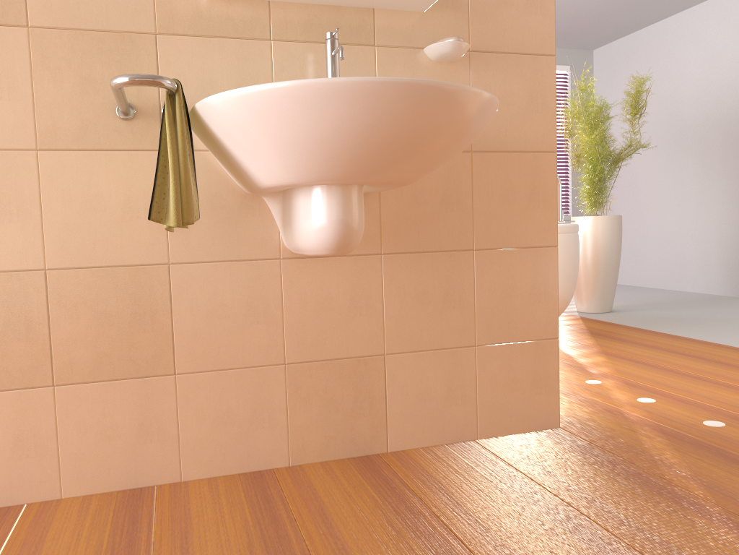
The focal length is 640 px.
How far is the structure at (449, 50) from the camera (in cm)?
165.8
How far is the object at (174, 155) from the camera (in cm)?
135.7
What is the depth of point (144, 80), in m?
1.314
